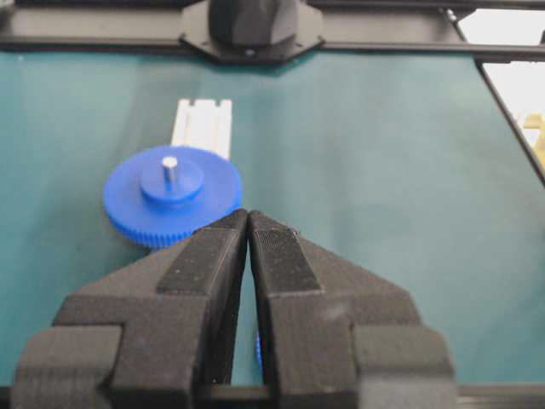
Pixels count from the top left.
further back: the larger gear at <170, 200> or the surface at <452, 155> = surface at <452, 155>
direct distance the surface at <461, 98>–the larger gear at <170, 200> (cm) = 44.9
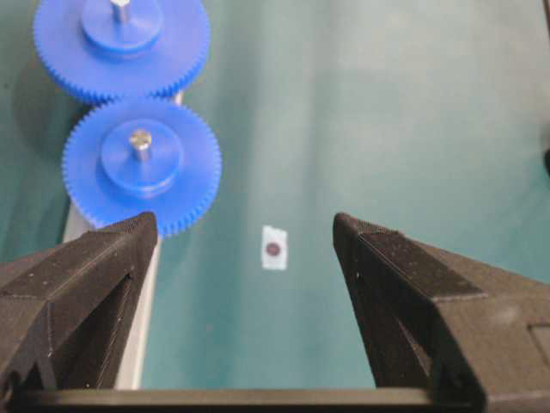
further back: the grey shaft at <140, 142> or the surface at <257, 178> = surface at <257, 178>
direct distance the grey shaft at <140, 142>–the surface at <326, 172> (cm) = 16.3
